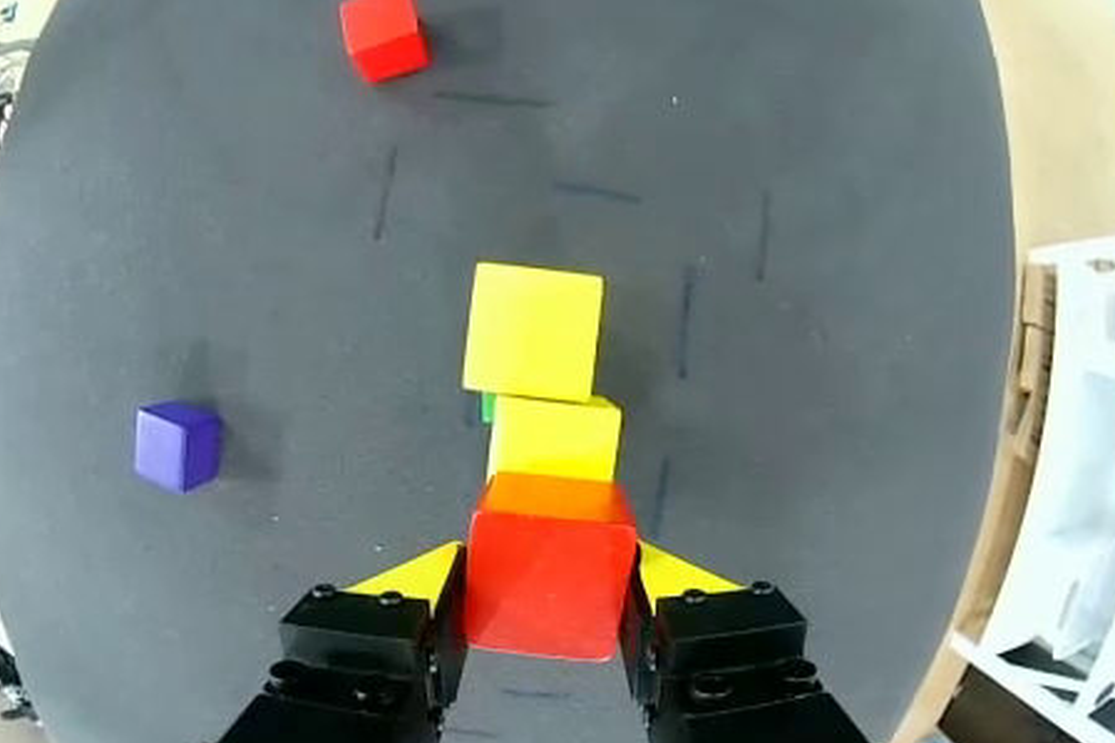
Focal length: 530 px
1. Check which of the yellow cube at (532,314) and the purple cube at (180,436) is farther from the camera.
The purple cube
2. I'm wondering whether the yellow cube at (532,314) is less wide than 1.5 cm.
No
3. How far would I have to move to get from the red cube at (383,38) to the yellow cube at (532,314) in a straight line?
About 14.3 cm
